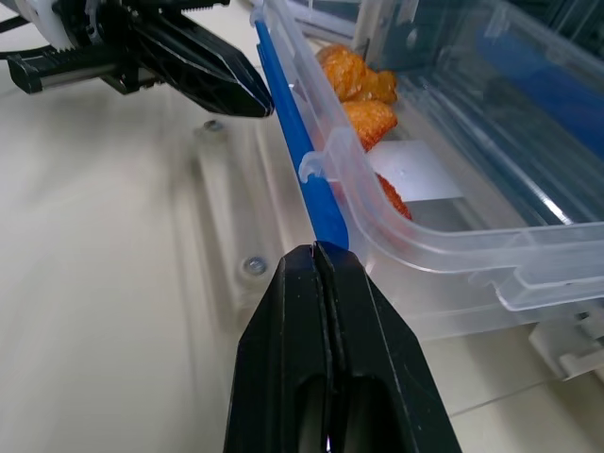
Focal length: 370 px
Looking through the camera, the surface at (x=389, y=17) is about 25.6 cm away.
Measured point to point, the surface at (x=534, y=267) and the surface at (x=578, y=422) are 10.0 cm apart.
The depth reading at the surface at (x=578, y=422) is 15.2 cm.
